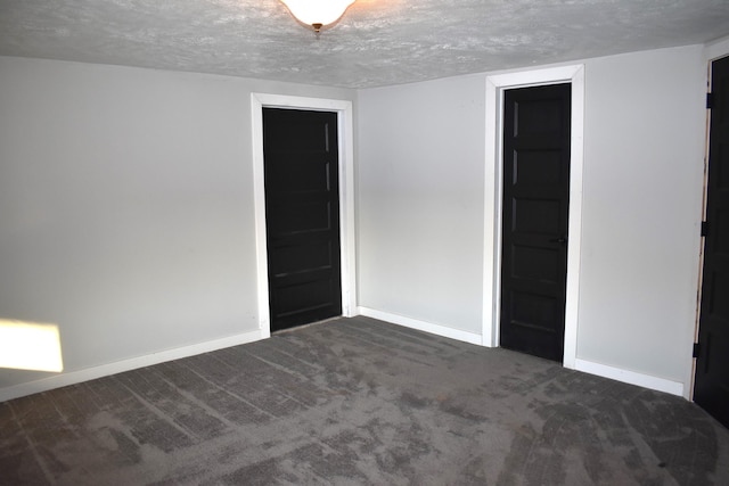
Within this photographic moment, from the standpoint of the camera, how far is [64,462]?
10.2 ft

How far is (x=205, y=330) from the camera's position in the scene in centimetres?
487

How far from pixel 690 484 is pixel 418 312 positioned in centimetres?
294

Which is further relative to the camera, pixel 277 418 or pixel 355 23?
pixel 277 418

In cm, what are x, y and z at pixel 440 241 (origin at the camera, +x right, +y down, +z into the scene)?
(69, -1, 520)

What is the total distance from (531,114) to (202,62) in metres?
2.52

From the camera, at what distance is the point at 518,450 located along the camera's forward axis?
3.18m

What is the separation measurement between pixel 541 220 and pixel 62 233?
11.7 ft

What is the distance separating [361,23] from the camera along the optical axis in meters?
2.98

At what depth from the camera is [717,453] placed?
309 cm

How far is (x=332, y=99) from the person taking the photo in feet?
18.1

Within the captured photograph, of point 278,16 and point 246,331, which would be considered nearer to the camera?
point 278,16

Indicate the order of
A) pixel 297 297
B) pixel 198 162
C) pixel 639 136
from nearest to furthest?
pixel 639 136, pixel 198 162, pixel 297 297

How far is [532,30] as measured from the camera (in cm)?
319

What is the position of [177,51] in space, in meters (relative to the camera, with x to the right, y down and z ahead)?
(-1.21, -1.24, 3.71)

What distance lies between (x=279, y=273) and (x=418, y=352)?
4.94 ft

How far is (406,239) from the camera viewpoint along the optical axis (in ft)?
18.1

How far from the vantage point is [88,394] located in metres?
4.01

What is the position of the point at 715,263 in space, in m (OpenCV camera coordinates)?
(2.13, 0.12, 3.48)

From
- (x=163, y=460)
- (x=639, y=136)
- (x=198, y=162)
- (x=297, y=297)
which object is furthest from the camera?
(x=297, y=297)

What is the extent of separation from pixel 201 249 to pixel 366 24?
253cm

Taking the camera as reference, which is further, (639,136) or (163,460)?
(639,136)

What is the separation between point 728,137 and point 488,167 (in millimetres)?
1776
